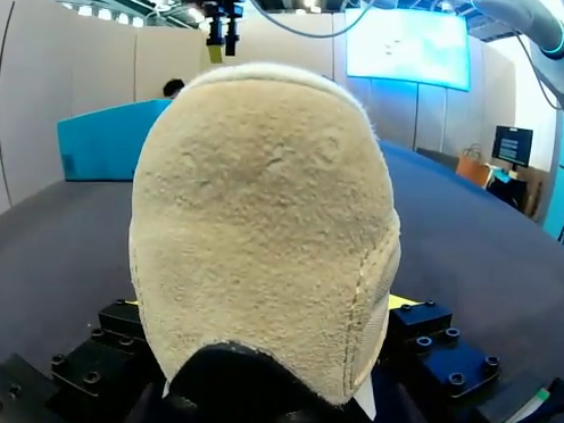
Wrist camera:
Prompt: Depth reading at the point at 414,114?
[A] 3.67 meters [B] 1.81 meters
Response: [B] 1.81 meters

Prompt: Quick check: how far is the point at 137,82 from the point at 383,18?
[A] 0.73 meters [B] 2.40 meters [C] 1.33 meters
Response: [B] 2.40 meters

Prompt: What is the Euclidean distance between the point at 158,73 and the point at 221,162?
[A] 2.77 meters [B] 1.71 meters
Response: [A] 2.77 meters

Prompt: What's the camera depth reading for the point at 158,73?
[A] 0.83 meters [B] 1.29 meters [C] 0.53 meters [D] 2.01 meters
Response: [D] 2.01 meters

Prompt: Quick one: the point at 221,162 nearer the lens than the point at 137,82?
[A] Yes [B] No
Response: [A] Yes

Prompt: If I'm looking through this camera, how far away is the point at 383,18?
[A] 0.87 meters [B] 1.35 meters [C] 3.30 meters [D] 2.11 meters
Response: [B] 1.35 meters

Prompt: Estimate the camera's range to the point at 220,272.
[A] 0.12 meters [B] 0.05 meters [C] 0.07 meters
Response: [B] 0.05 meters

